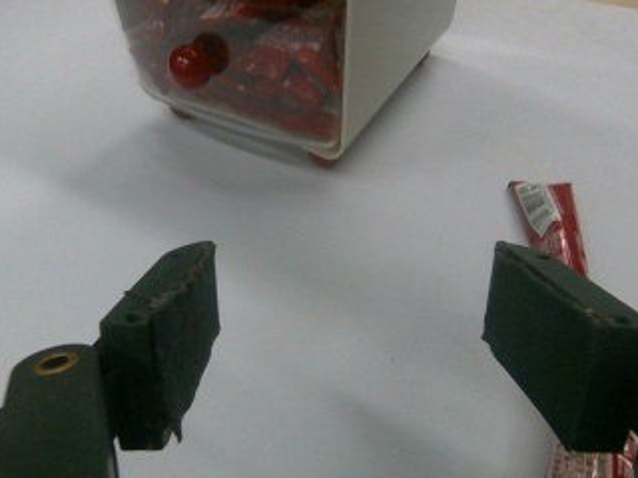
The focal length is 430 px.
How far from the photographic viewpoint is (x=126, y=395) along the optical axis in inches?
2.64

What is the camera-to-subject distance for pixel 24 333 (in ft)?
0.52

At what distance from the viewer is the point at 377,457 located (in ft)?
0.43

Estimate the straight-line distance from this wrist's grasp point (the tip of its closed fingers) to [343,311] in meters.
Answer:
0.06

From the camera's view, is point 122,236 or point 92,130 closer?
point 122,236

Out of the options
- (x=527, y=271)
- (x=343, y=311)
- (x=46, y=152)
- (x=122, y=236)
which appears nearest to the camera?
(x=527, y=271)

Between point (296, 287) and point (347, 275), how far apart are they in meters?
0.02

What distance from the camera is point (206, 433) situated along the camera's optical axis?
0.14 meters

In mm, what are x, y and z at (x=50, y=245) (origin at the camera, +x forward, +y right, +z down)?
(186, -117, 3)

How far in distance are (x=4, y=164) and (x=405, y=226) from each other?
8.19 inches

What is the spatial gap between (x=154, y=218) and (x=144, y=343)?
0.468 feet

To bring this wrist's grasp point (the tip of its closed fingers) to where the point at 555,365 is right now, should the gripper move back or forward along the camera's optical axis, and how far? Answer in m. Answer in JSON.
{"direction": "back", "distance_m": 0.038}

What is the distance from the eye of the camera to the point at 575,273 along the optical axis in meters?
0.08

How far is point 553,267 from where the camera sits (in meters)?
0.08

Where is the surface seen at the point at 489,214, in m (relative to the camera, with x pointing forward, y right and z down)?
(0.197, 0.077, -0.011)

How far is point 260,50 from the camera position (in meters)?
0.18

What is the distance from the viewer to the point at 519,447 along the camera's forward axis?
0.435 ft

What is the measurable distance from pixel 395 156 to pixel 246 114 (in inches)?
3.10

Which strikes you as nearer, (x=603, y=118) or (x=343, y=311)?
(x=343, y=311)

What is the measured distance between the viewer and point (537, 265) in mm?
84

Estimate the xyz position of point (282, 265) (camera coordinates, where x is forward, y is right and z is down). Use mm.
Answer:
(178, -15, 11)

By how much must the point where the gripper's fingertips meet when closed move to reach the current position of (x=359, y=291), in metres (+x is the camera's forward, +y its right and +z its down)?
(0.057, 0.009, 0.014)

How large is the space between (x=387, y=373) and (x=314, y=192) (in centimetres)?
9.4

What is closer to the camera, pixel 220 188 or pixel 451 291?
pixel 451 291

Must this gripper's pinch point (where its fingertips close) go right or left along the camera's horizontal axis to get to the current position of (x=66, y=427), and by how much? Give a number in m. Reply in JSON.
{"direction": "left", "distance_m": 0.037}

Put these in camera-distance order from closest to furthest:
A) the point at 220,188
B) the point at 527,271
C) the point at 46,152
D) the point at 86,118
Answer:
the point at 527,271 → the point at 220,188 → the point at 46,152 → the point at 86,118

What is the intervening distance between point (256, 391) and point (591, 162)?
0.20m
